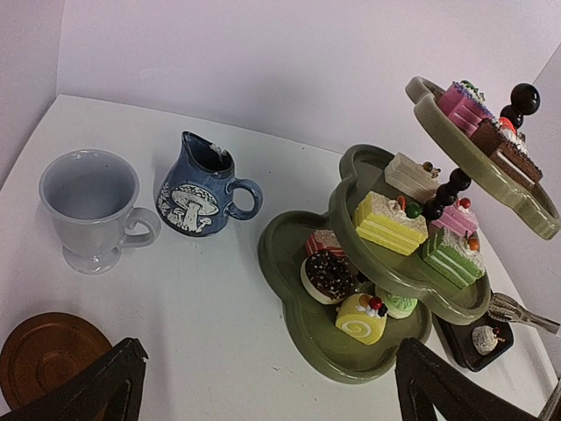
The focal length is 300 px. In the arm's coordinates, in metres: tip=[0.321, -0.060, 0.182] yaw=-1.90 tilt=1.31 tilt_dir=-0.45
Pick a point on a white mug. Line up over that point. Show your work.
White mug: at (93, 206)
Where the gripper would land: (184, 414)
Error right in the image ≈ -0.131 m
Error up in the image ≈ 0.156 m
Image right, in the arm's axes = (cos(yaw), sin(yaw)) = (cos(-1.90), sin(-1.90)) = (-0.323, -0.946)
Image up, in the arm's axes = (-sin(yaw), cos(yaw)) = (0.946, -0.323)
Move = error right × image right + error up × image up = -0.131 × (-0.323, -0.946) + 0.156 × (0.946, -0.323) = (0.190, 0.074) m
Goal = tip + move = (0.321, -0.060) + (0.190, 0.074) = (0.511, 0.014) m
Length of the move = √(0.190² + 0.074²) = 0.204 m
Already lined up (within 0.02 m)? 0.204 ≥ 0.02, so no
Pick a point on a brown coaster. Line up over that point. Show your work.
Brown coaster: at (48, 355)
Where the gripper would land: (184, 414)
Error right in the image ≈ -0.125 m
Error up in the image ≈ 0.016 m
Image right, in the arm's axes = (cos(yaw), sin(yaw)) = (cos(-1.90), sin(-1.90)) = (-0.323, -0.946)
Image up, in the arm's axes = (-sin(yaw), cos(yaw)) = (0.946, -0.323)
Move = error right × image right + error up × image up = -0.125 × (-0.323, -0.946) + 0.016 × (0.946, -0.323) = (0.056, 0.113) m
Goal = tip + move = (0.321, -0.060) + (0.056, 0.113) = (0.377, 0.053) m
Length of the move = √(0.056² + 0.113²) = 0.126 m
Already lined up (within 0.02 m)? 0.126 ≥ 0.02, so no
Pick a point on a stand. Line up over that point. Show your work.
Stand: at (386, 351)
Where the gripper would land: (184, 414)
Error right in the image ≈ 0.231 m
Error up in the image ≈ 0.090 m
Image right, in the arm's axes = (cos(yaw), sin(yaw)) = (cos(-1.90), sin(-1.90)) = (-0.323, -0.946)
Image up, in the arm's axes = (-sin(yaw), cos(yaw)) = (0.946, -0.323)
Move = error right × image right + error up × image up = 0.231 × (-0.323, -0.946) + 0.090 × (0.946, -0.323) = (0.011, -0.248) m
Goal = tip + move = (0.321, -0.060) + (0.011, -0.248) = (0.332, -0.308) m
Length of the move = √(0.011² + (-0.248)²) = 0.248 m
Already lined up (within 0.02 m)? 0.248 ≥ 0.02, so no
